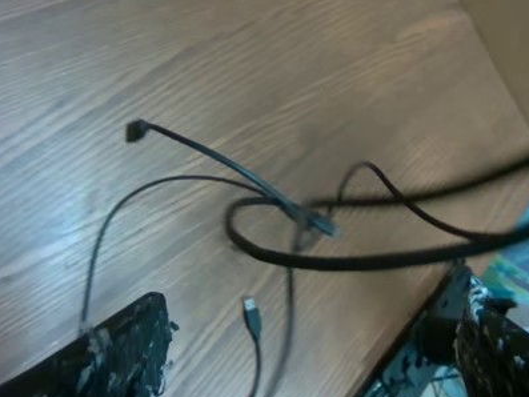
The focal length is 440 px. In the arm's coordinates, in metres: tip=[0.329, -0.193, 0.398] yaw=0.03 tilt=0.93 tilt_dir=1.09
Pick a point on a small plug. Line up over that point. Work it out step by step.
Small plug: pixel (136, 128)
Where the gripper would land: (87, 303)
Offset right in the picture ≈ 0.021 m
Offset up in the picture ≈ 0.187 m
Picture right, in the arm's axes = (cos(yaw), sin(yaw)) = (cos(0.03), sin(0.03)) = (1.000, 0.030)
Picture up, in the arm's axes = (-sin(yaw), cos(yaw)) = (-0.030, 1.000)
Move = offset right * picture right + offset up * picture up = 0.021 * (1.000, 0.030) + 0.187 * (-0.030, 1.000) = (0.015, 0.188) m
Goal = tip + move = (0.329, -0.193) + (0.015, 0.188) = (0.344, -0.005) m
Length of the move = sqrt(0.015^2 + 0.188^2) = 0.189 m
Lined up before the move (within 0.02 m)? 0.189 >= 0.02, so no
